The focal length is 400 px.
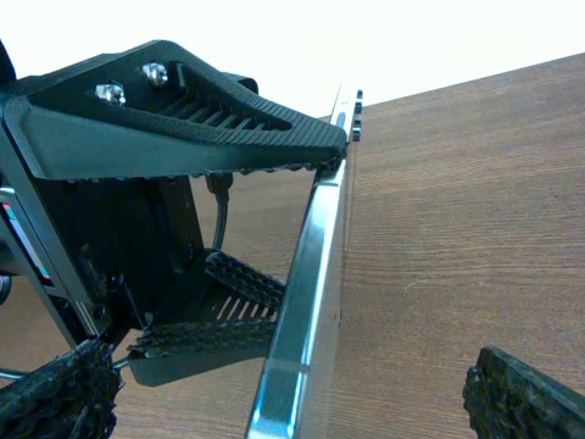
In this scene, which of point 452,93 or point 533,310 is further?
point 452,93

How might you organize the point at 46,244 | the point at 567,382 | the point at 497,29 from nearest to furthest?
the point at 46,244 → the point at 567,382 → the point at 497,29

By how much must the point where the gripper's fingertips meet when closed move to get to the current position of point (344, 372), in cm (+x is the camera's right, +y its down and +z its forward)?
(4.2, 9.2, 23.1)

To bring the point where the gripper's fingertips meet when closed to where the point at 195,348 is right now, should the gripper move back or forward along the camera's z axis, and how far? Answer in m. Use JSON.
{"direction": "forward", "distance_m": 0.053}

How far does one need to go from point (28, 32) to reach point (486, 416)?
26.04 inches

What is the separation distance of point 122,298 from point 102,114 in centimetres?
8.8

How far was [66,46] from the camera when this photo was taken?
21.01 inches

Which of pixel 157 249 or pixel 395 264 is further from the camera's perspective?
pixel 395 264

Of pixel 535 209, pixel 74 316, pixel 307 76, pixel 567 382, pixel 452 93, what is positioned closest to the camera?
pixel 74 316

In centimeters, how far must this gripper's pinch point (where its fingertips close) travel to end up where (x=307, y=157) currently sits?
5.1

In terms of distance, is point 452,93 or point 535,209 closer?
point 535,209

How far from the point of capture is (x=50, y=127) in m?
0.093

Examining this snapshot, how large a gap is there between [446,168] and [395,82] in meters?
0.139

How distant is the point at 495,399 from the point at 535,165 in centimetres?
32.4

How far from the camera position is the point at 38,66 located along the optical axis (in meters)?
0.575

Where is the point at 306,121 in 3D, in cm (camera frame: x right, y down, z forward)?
(0.4, -2.8, 11.2)

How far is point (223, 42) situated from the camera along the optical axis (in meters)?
0.472

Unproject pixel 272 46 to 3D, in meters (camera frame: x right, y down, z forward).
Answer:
(-0.023, -0.202, 0.462)

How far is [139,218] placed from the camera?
154 millimetres

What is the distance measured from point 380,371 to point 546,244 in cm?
16.3

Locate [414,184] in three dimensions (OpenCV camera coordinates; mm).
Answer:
(124, -35, 399)

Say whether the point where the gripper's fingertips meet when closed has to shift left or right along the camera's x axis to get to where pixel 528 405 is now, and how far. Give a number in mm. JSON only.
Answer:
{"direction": "right", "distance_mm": 43}

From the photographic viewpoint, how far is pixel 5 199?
11.1cm

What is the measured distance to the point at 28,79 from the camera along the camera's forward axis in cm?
9.8

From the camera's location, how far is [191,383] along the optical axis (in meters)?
0.394

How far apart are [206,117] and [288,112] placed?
25 mm

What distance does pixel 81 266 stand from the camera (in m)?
0.124
